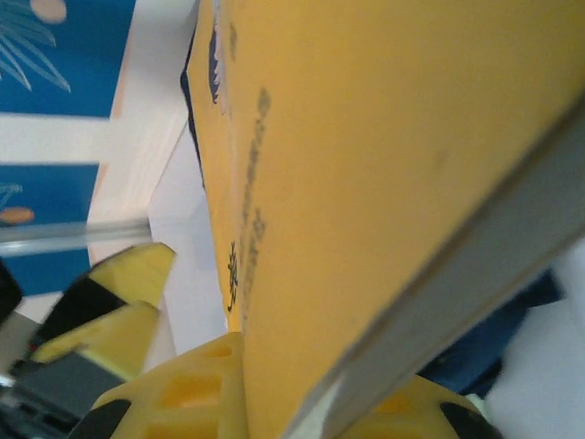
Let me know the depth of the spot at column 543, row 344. The z-distance from the camera to the spot at column 543, row 344 is 24.4 cm.
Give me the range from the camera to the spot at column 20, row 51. The picture puts the spot at column 20, row 51 at a depth of 46.4 cm.
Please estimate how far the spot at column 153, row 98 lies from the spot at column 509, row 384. Measured in 3D, the distance from the spot at column 153, row 98 to the spot at column 509, row 384 is 58.0 cm.
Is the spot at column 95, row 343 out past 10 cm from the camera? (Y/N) Y
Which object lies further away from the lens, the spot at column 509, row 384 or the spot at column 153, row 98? Of the spot at column 509, row 384 and the spot at column 153, row 98, the one with the larger depth is the spot at column 153, row 98.
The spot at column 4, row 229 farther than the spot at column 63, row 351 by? Depth-wise, the spot at column 4, row 229 exceeds the spot at column 63, row 351 by 61.7 cm.
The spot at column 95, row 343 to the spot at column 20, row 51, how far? The actual distance between the spot at column 95, row 343 and the spot at column 20, row 51 is close to 44.2 cm.
